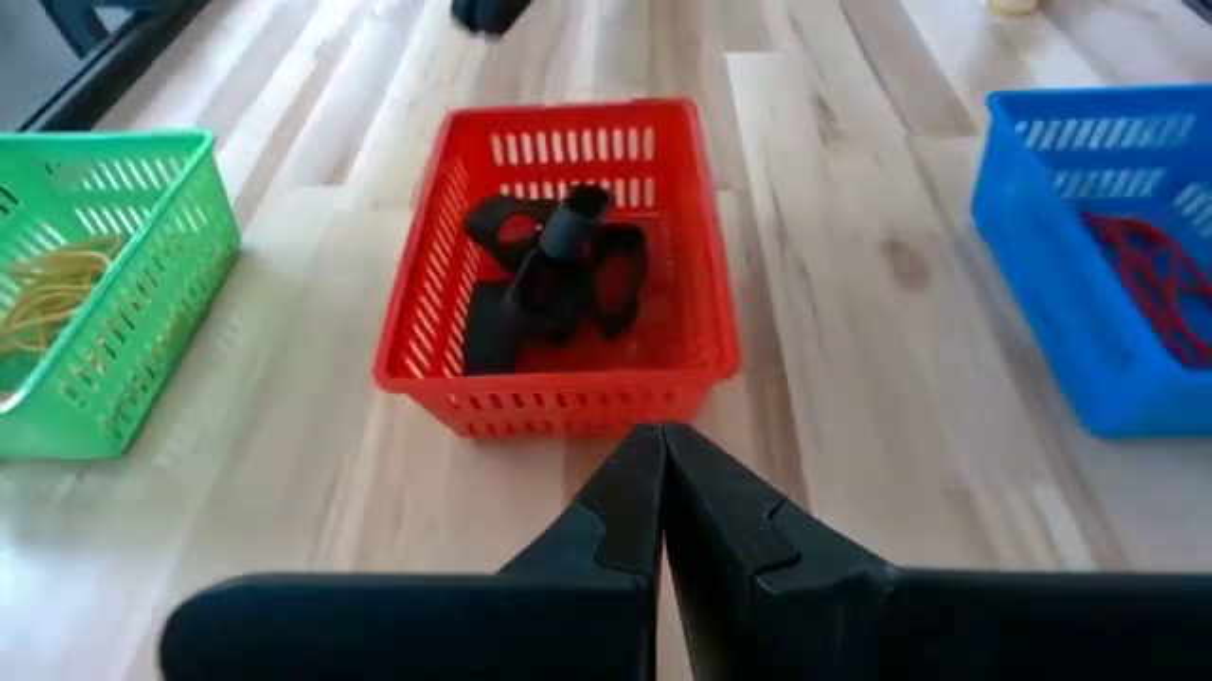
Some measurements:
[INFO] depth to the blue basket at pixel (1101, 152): 275 mm
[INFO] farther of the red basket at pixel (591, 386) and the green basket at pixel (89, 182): The green basket
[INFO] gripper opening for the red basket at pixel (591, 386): 112 mm
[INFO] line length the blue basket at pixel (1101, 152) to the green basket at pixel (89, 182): 472 mm
